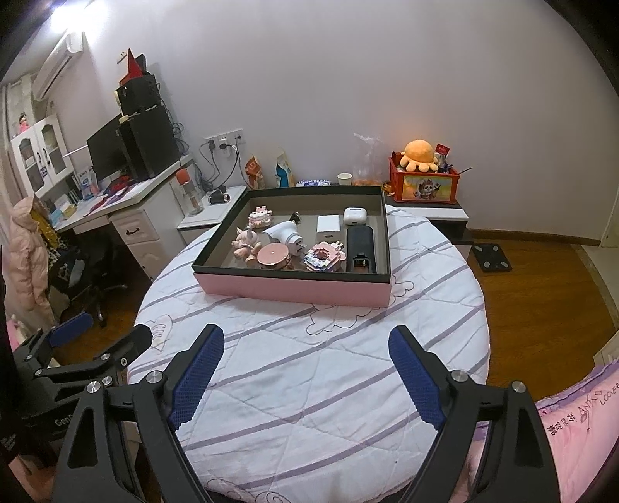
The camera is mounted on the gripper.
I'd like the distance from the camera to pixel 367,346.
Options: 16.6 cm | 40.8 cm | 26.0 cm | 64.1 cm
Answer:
26.0 cm
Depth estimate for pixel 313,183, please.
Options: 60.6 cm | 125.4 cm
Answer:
125.4 cm
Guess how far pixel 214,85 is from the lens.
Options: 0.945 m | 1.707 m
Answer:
0.945 m
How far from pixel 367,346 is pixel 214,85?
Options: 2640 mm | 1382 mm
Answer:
1382 mm
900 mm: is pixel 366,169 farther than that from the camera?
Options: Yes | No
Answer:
Yes
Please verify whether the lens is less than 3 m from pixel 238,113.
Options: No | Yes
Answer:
Yes
